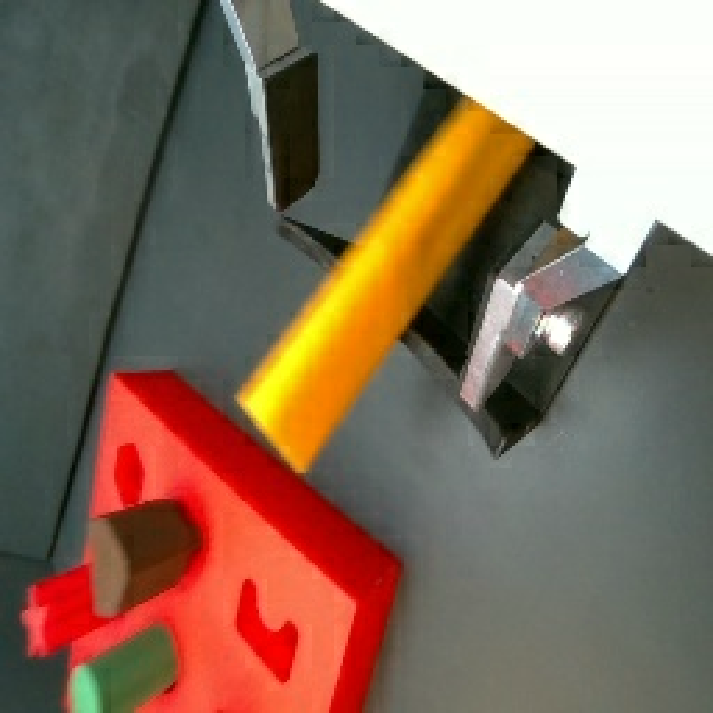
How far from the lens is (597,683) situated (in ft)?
0.636

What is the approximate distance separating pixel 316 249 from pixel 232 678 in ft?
0.632

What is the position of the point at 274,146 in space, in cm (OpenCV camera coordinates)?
(-2.7, -5.8, 15.7)

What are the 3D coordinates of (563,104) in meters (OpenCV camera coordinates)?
(0.033, -0.030, 0.067)

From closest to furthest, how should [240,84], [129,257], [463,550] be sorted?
[463,550], [240,84], [129,257]

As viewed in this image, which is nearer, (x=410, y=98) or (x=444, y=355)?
(x=444, y=355)

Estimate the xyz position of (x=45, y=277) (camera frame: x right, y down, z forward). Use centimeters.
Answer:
(-26.6, -5.4, 38.0)

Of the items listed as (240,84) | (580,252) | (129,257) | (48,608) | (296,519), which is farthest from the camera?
(129,257)

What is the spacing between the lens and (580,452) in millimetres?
197

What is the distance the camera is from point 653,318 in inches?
7.17

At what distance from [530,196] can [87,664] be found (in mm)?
306

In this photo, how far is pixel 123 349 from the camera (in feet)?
1.318

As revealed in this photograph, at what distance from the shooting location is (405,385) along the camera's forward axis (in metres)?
0.245

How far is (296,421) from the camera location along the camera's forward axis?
0.144m

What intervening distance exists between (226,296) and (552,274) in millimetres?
265

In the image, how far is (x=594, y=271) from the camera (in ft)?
0.313

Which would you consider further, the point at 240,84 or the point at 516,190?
the point at 240,84

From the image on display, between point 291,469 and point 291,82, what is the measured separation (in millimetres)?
191

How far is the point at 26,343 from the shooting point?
397 millimetres

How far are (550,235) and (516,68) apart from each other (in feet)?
0.141

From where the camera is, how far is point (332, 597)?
0.212 meters

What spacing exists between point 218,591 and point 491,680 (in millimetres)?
156

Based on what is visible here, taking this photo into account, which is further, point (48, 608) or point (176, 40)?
point (176, 40)
